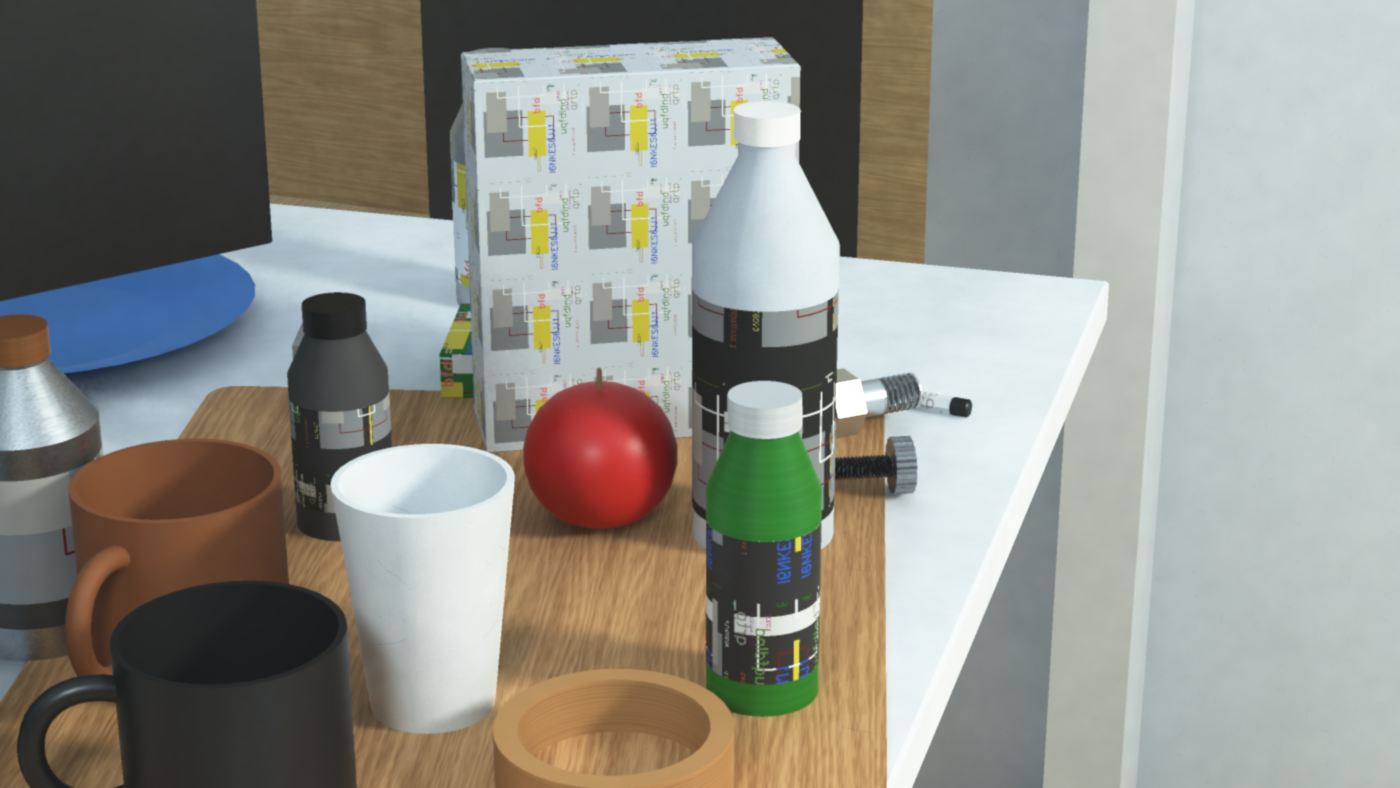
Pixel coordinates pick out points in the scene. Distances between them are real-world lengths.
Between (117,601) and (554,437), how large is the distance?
23.6 centimetres

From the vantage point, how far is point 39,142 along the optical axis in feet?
3.907

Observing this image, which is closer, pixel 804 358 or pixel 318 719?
pixel 318 719

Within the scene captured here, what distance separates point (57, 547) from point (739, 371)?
0.310 m

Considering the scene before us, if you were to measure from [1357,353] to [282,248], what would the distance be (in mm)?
1073

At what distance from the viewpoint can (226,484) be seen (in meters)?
1.081

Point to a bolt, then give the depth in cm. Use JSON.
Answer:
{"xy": [872, 398], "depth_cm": 130.2}

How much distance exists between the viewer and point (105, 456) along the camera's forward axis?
1.060 meters

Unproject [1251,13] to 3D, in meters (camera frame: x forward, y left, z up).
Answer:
(2.153, -0.479, 0.331)

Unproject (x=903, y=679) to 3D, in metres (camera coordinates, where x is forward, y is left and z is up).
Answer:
(1.060, -0.087, -0.122)

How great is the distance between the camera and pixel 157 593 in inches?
39.71

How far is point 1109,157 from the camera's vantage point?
2.066 metres

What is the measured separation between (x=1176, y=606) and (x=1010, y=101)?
0.517 meters

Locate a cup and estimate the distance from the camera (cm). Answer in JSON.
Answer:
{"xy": [427, 579], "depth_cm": 97.8}

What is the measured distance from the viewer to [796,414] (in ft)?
3.254

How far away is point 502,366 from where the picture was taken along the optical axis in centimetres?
126.6

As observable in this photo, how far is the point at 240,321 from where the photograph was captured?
147.3 centimetres

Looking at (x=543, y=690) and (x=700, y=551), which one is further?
(x=700, y=551)

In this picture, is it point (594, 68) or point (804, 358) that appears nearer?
point (804, 358)
